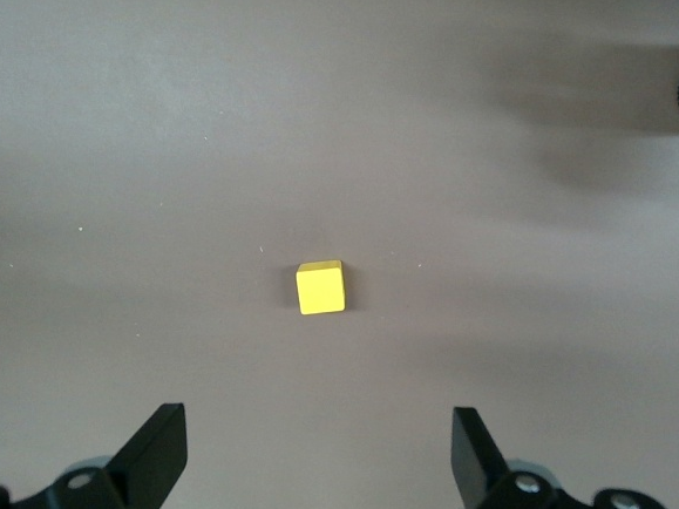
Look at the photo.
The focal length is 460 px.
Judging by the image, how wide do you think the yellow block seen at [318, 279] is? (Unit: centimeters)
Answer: 5.0
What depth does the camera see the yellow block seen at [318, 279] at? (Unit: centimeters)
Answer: 50.4
